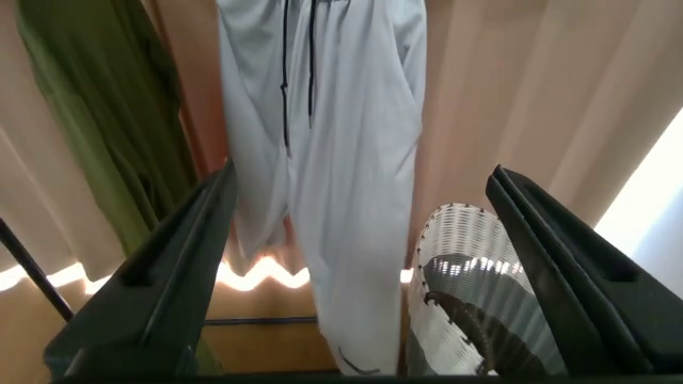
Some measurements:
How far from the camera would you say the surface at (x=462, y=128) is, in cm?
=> approx. 92.0 centimetres
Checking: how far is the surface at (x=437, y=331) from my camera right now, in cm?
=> approx. 62.4 centimetres
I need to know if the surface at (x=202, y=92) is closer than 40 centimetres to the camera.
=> no
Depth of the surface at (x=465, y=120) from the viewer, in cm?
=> approx. 90.5 centimetres
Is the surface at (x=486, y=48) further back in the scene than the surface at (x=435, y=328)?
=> yes
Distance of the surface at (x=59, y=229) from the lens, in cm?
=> approx. 99.1 centimetres
